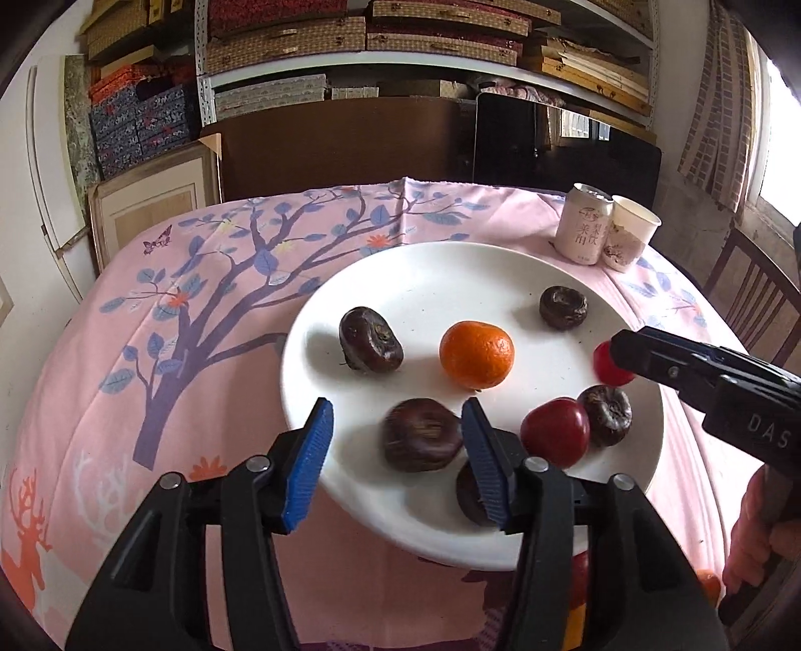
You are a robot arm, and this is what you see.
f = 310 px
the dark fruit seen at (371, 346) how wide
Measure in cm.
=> About 3.4cm.
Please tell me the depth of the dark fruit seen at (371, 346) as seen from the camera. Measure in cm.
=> About 17.5cm.
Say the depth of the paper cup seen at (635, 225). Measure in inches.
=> About 10.4in.
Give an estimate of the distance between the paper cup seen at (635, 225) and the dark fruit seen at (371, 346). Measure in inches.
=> About 13.1in.
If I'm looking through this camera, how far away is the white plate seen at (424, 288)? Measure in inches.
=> About 10.0in.
